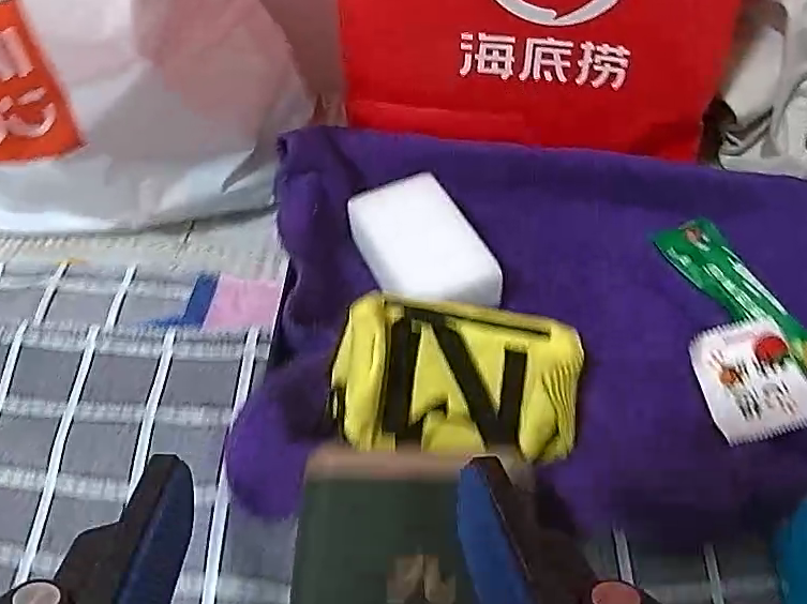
which of the white sponge block at column 421, row 250 and the white plastic bag at column 81, row 65 does the camera see from farther away
=> the white sponge block
Give me the range from the camera to the purple towel at column 570, row 221.
=> ~365 millimetres
I need the width of the white sponge block at column 421, row 250.
=> ~54 millimetres
